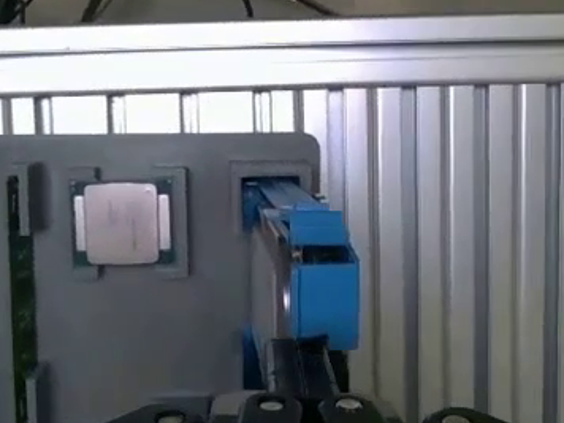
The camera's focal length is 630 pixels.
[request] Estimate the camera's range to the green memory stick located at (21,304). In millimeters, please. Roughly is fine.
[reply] 321
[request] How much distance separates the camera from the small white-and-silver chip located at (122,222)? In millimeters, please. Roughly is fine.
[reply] 316
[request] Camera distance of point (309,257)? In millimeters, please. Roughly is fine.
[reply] 196
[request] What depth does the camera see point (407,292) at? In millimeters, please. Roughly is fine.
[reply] 354
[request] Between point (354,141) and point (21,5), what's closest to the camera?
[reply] point (354,141)
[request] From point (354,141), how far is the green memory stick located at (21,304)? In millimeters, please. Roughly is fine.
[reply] 196
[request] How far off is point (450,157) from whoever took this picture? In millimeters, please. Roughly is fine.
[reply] 349
